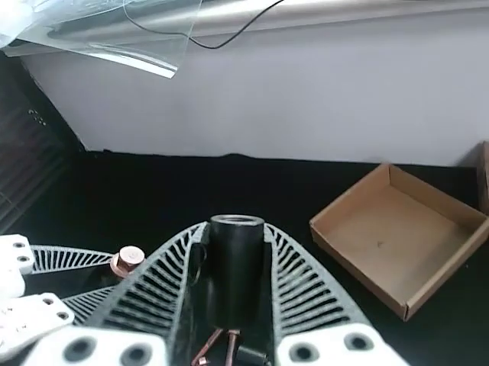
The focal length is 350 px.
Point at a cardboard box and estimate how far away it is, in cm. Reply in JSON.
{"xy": [401, 235], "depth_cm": 45.6}
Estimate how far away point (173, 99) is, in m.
0.60
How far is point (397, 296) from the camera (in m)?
0.40
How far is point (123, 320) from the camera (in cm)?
8.3
